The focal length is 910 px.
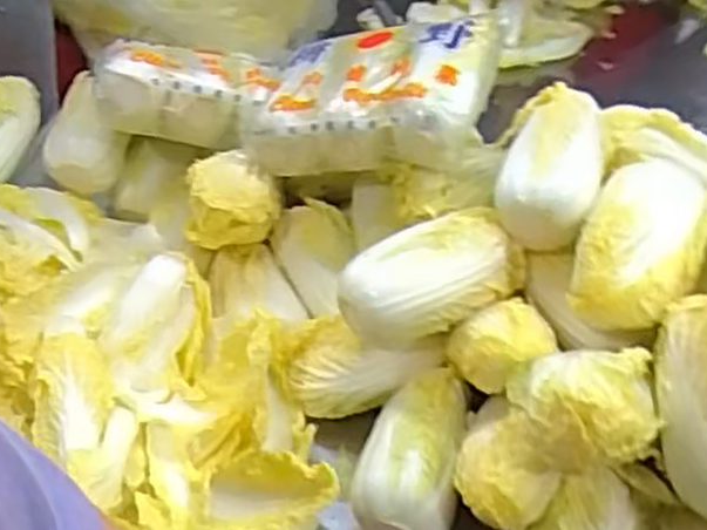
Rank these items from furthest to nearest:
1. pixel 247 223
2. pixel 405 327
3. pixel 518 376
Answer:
pixel 247 223, pixel 405 327, pixel 518 376

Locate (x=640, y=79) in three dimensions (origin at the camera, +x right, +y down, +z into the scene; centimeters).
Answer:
(36.7, -23.8, 118.0)

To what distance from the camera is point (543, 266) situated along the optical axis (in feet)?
2.207

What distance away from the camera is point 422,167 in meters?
0.685

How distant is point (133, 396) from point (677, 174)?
16.82 inches

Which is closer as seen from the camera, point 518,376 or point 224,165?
point 518,376

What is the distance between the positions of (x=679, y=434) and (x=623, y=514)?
2.43 inches

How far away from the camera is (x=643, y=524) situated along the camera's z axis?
605mm

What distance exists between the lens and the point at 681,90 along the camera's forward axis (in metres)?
1.191

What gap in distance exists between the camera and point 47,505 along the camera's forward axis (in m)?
0.315

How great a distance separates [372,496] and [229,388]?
0.137 m

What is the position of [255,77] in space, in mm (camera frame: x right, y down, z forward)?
(-86, -164, 791)

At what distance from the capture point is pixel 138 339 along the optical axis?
0.684 m

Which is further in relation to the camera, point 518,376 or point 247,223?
point 247,223

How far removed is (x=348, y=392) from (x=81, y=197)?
1.018ft

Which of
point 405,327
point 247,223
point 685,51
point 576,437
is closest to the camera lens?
point 576,437

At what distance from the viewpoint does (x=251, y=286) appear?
2.466 feet

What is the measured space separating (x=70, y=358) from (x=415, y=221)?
270 mm

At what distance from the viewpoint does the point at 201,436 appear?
63.9 cm

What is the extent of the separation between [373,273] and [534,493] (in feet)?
0.583

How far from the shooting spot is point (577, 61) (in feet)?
3.831

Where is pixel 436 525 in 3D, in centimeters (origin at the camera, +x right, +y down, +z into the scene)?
(5.5, 17.2, 60.1)
